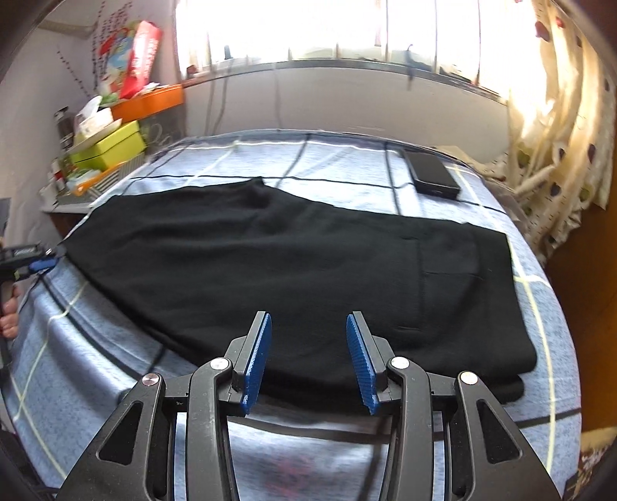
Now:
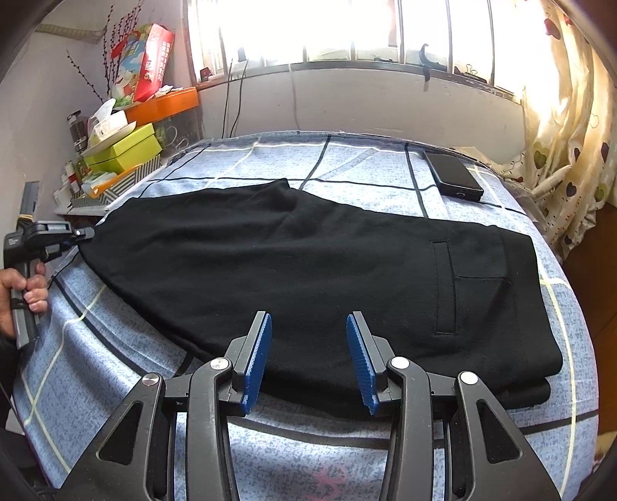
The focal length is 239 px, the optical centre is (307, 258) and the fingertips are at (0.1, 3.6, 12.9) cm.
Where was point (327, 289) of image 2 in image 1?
[294, 283]
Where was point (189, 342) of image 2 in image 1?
[163, 334]
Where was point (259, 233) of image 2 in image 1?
[233, 230]
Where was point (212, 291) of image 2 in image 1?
[186, 285]
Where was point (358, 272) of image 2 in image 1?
[325, 267]
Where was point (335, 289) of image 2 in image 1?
[303, 283]
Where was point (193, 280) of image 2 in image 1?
[169, 275]
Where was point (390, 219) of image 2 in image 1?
[361, 216]
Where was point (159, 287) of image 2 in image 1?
[137, 282]
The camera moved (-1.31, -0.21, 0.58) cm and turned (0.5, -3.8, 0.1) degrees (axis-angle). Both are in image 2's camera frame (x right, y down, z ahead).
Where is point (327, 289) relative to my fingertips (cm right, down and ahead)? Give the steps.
Same point in image 1: (294, 283)
Lens distortion: small
Corrected for the turn = (294, 283) rotated by (-0.5, 3.8, -0.1) degrees = (310, 285)
Disparity in x = 310 − 327 = -17 px
Pixels from centre = 310 − 307 = 3 px
Depth = (focal length × move right − pixels from centre × move ahead) ÷ disparity = (239 × (-1.31) − 3 × 0.58) ÷ (-17) = (-313.09 − 1.74) ÷ (-17) = -314.83 ÷ (-17) = 18.5 cm
Right of the camera = (x − centre x) × depth ÷ focal length = (327 − 307) × 18.5 ÷ 239 = 1.5 cm
Down from the camera = (y − centre y) × depth ÷ focal length = (289 − 258) × 18.5 ÷ 239 = 2.4 cm
Offset = (right, down, depth) − fingertips = (1.5, 2.4, 18.5) − (0.1, 3.6, 12.9) = (1.4, -1.2, 5.6) cm
Between the fingers? no
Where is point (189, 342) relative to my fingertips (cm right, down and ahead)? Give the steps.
Same point in image 1: (163, 334)
Lens distortion: too large to triangulate
Depth ≈ 15.0 cm
Right of the camera ≈ -8.5 cm
Down from the camera ≈ 6.1 cm
Offset = (right, down, depth) − fingertips = (-8.5, 6.1, 15.0) − (0.1, 3.6, 12.9) = (-8.6, 2.5, 2.1) cm
Between the fingers? no
